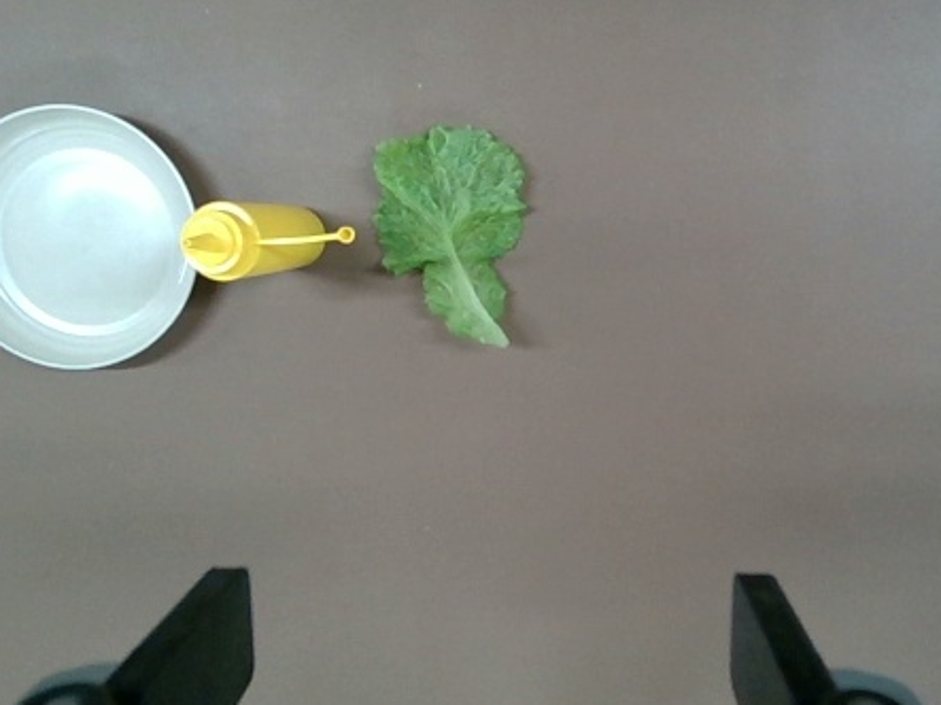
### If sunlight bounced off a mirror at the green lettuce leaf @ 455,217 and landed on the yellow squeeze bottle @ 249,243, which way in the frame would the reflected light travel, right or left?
left

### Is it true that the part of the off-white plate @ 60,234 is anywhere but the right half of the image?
yes

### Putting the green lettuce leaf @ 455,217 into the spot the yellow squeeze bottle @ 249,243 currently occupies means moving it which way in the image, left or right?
left

